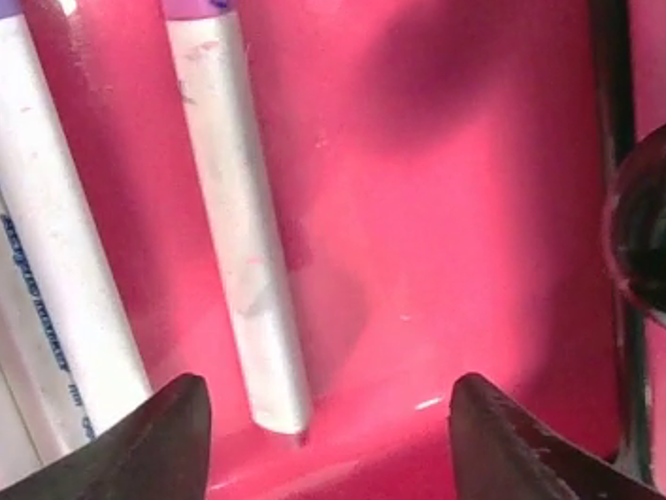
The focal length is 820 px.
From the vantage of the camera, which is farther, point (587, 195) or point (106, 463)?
point (587, 195)

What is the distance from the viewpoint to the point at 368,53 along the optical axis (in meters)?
0.164

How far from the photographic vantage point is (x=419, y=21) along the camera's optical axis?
6.52 inches

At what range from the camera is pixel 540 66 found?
17.8 cm

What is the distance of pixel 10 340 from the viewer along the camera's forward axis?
14.1 cm

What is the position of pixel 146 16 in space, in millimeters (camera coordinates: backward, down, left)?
(-144, -41, 33)

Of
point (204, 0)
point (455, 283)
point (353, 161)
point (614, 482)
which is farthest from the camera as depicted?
point (455, 283)

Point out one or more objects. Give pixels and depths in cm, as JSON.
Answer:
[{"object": "open drawer", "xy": [431, 166], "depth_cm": 17.8}]

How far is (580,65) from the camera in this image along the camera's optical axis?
181mm

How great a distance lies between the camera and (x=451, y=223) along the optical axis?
18.4cm

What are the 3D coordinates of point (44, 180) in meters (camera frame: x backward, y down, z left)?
(-0.135, -0.011, 0.047)

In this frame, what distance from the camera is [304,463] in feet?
0.614

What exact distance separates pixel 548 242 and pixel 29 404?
0.121 meters

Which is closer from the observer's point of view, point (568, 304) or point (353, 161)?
point (353, 161)

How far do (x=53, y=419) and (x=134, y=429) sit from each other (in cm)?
4.8

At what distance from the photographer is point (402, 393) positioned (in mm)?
194
